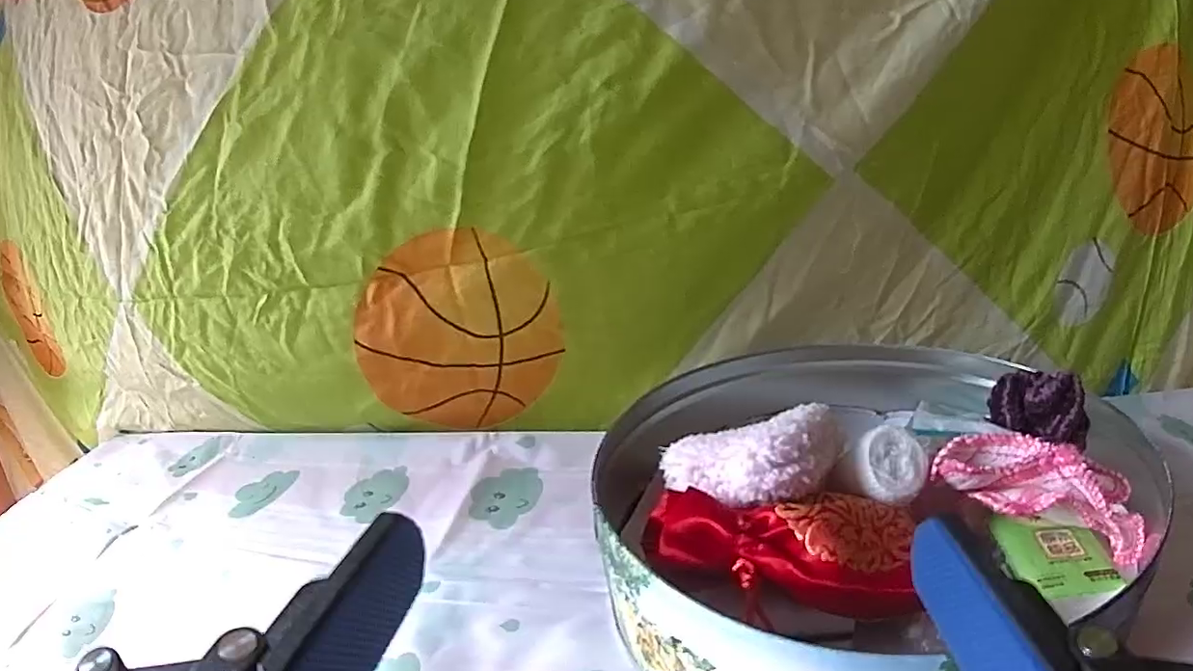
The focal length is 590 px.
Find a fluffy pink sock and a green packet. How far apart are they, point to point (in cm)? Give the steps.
Fluffy pink sock: at (755, 457), depth ≈ 21.3 cm
Green packet: at (1054, 550), depth ≈ 19.8 cm
Gap across the image ≈ 13.8 cm
Depth gap = 21.3 - 19.8 = 1.5 cm
Total distance = sqrt(gap across the image^2 + depth gap^2) = sqrt(13.8^2 + 1.5^2) = 13.9 cm
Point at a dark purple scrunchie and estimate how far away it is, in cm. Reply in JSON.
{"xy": [1041, 400], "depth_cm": 22.7}
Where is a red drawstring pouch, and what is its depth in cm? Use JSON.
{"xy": [780, 554], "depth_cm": 18.7}
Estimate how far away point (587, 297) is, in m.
0.36
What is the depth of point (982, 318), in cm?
39.0
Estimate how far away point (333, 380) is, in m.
0.38
